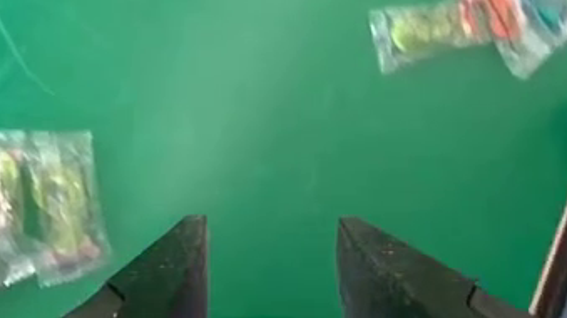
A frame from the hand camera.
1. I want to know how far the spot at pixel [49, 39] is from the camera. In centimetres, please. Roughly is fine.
That's 27 centimetres.
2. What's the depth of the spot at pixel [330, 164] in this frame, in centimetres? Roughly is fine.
32 centimetres from the camera.
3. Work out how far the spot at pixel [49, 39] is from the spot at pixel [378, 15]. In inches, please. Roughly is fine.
Somewhere around 8 inches.
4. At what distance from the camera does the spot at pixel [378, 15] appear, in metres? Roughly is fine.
Somewhere near 0.34 metres.
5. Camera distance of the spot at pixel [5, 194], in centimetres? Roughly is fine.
About 25 centimetres from the camera.
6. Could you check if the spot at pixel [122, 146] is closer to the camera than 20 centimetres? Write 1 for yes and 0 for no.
0
